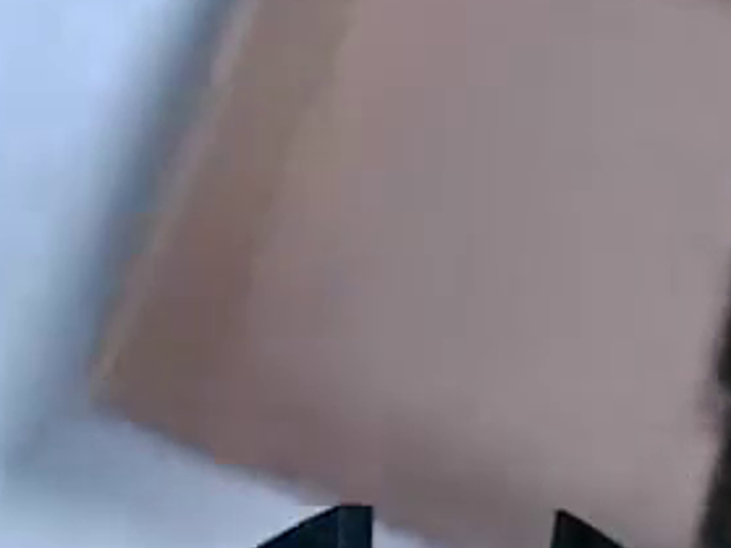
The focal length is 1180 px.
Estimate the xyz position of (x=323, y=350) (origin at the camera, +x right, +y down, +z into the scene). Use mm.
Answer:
(-9, 16, 243)

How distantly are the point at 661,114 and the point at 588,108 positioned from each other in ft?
0.050

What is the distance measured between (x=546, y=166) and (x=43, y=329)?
111mm

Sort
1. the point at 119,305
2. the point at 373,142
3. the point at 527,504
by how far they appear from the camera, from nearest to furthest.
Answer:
the point at 119,305
the point at 527,504
the point at 373,142

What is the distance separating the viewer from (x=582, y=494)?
22.8 cm

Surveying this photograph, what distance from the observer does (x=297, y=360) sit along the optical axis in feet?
0.797

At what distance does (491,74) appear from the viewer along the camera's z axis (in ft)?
0.837

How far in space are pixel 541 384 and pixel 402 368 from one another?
28mm

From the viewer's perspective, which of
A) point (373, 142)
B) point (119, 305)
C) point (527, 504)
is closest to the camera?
point (119, 305)

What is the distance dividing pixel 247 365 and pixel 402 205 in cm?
4.6

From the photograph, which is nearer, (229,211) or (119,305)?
(119,305)

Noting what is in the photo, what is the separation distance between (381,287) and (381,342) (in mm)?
12

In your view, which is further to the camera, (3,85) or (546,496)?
(3,85)

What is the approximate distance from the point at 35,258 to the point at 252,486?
0.225 ft

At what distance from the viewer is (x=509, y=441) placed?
233 millimetres

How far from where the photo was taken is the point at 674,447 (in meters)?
0.228

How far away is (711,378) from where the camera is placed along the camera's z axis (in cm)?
23.1

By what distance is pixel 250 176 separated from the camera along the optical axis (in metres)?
0.238

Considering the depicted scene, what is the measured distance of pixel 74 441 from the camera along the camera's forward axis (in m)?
0.245

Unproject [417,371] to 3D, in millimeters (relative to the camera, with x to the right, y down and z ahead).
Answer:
(11, 20, 239)

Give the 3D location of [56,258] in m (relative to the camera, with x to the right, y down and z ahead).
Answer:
(-0.065, -0.003, 0.258)

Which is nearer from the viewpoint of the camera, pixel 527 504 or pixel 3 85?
pixel 527 504

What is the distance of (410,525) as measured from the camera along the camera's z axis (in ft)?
0.752
